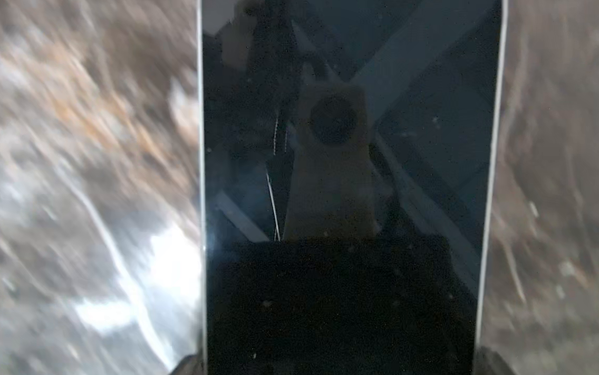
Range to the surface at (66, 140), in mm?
96 millimeters
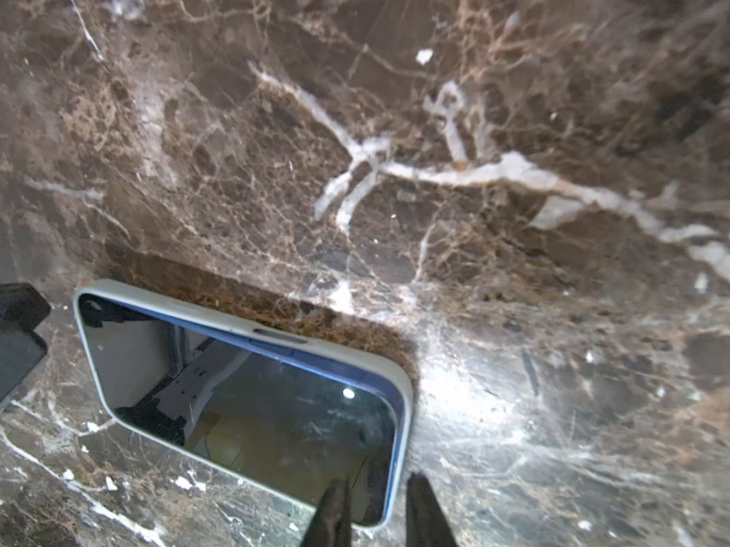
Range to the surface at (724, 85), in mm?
84 millimeters
